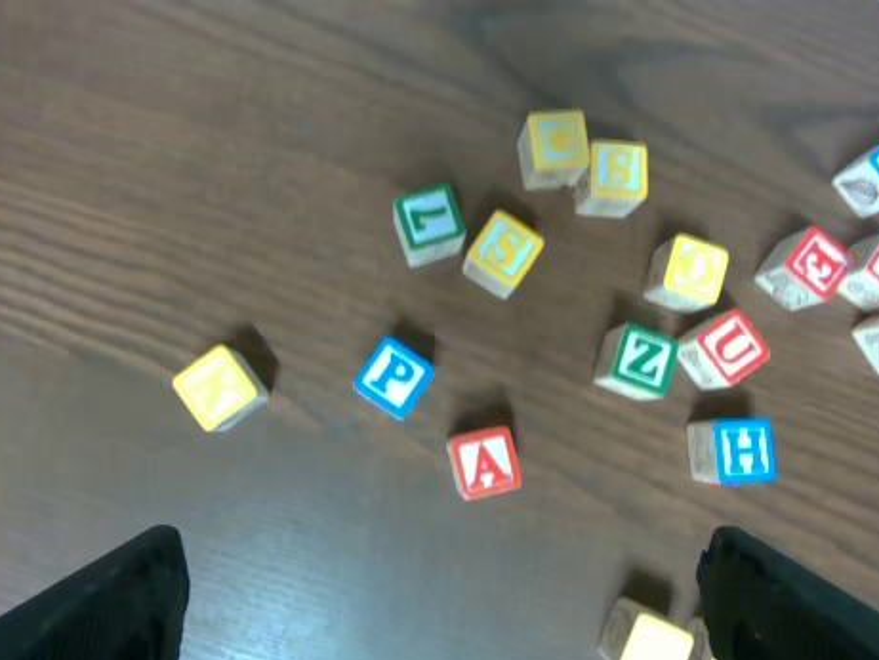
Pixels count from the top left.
**Question:** Width of the yellow cube seen at x=220, y=390 please.
Options: 1.9 centimeters | 3.3 centimeters
**Answer:** 3.3 centimeters

**Question:** Next, the distance between the yellow-topped cube seen at x=691, y=260 and the yellow cube seen at x=220, y=390.
Options: 36.0 centimeters | 24.5 centimeters | 52.8 centimeters
**Answer:** 24.5 centimeters

